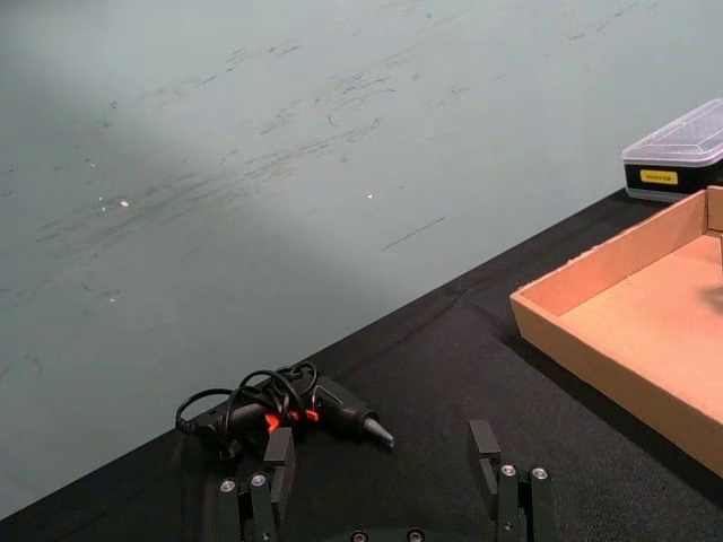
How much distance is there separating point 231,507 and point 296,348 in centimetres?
56.4

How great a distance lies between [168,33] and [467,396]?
531 millimetres

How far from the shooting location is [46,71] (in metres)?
0.50

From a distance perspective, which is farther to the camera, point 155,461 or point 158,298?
point 158,298

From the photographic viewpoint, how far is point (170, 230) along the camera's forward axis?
23.24 inches

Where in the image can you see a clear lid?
(674,156)

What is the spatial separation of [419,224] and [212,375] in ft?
1.28

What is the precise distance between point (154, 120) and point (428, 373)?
46.0cm

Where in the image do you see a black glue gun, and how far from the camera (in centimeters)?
[299,408], 30.9 centimeters

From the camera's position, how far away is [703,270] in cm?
32.8

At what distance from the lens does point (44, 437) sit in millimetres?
603

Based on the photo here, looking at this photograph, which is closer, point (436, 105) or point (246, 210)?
point (246, 210)

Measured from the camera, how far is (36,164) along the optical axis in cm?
52.5

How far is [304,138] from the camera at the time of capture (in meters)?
0.61

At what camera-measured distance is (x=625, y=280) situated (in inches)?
13.74

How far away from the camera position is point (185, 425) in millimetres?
315

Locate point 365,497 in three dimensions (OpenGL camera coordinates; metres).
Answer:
(0.001, -0.135, -0.256)

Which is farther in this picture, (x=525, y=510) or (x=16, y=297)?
(x=16, y=297)

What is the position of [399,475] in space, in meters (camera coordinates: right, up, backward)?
(0.021, -0.125, -0.262)
